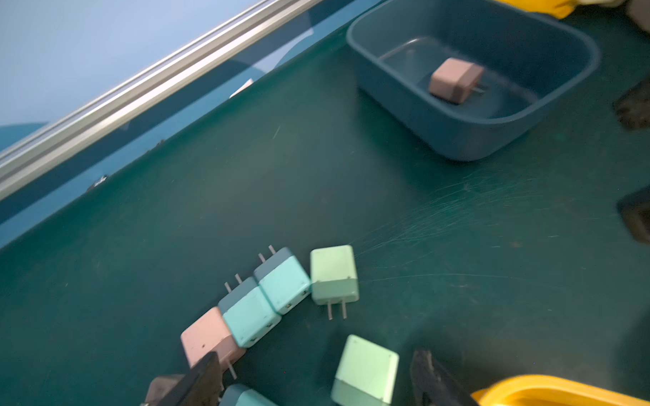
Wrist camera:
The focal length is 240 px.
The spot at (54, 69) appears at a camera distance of 28cm.
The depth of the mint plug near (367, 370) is 17cm.
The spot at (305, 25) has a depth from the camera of 41cm.
